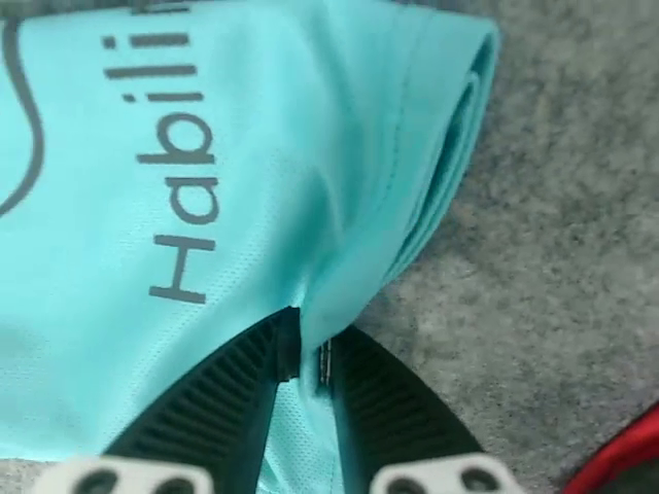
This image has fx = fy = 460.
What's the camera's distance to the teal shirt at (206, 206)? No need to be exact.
Somewhere near 12 centimetres.
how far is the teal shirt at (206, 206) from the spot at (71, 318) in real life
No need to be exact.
Best guess: 6 centimetres.
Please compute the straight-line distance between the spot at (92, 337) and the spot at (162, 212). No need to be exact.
Roughly 5 centimetres.
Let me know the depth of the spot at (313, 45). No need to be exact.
Somewhere near 10 centimetres.
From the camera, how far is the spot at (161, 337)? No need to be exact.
It's roughly 14 centimetres from the lens.
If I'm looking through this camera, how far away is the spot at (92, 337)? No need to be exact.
It's about 14 centimetres away.
